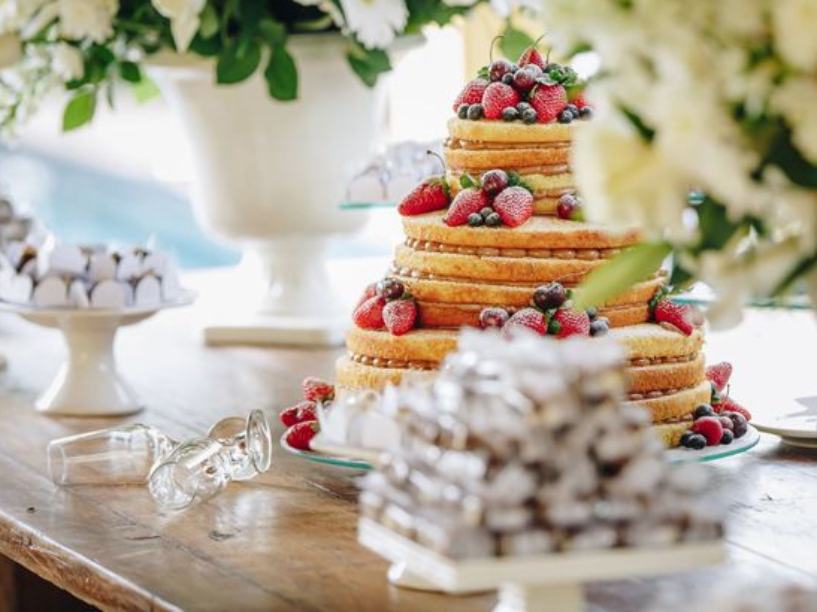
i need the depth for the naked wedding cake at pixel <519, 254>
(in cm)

218

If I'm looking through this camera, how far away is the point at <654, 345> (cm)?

217

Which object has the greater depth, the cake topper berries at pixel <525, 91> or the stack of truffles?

cake topper berries

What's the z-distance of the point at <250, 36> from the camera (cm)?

260

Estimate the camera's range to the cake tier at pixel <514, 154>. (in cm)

222

